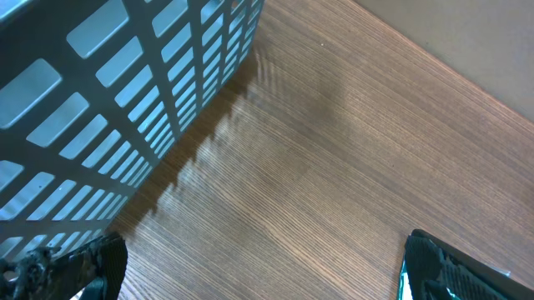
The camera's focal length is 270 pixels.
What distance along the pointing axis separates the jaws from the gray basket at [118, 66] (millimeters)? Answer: 59 mm forward.
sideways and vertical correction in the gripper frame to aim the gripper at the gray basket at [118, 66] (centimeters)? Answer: It's 6.9 cm left and 5.3 cm up in the gripper's frame.
